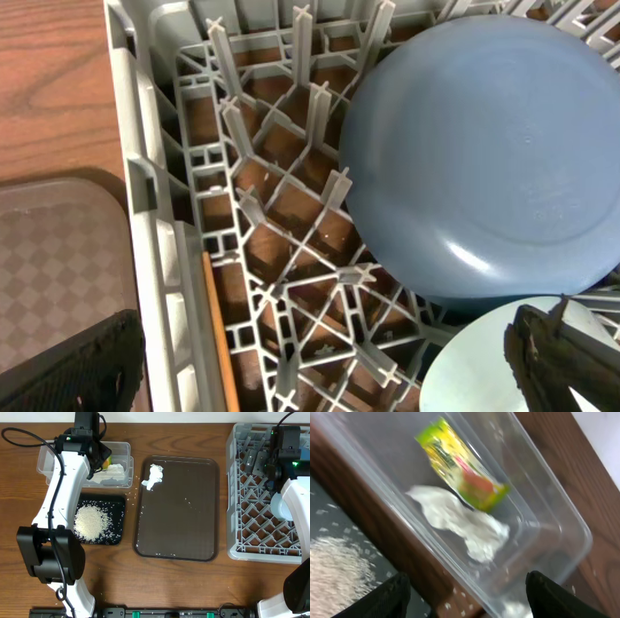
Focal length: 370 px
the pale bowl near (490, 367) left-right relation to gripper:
right
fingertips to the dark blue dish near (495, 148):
15.8 cm
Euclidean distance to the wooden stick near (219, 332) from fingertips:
17.8 cm
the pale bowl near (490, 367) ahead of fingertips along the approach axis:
6.2 cm
